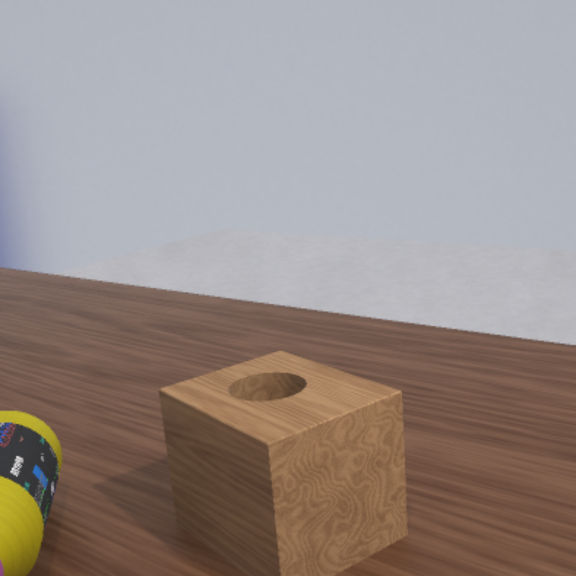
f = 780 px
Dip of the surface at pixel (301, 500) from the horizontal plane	90°
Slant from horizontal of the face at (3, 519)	55°
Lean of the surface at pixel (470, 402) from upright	90°
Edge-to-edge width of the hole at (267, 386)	3.4 cm
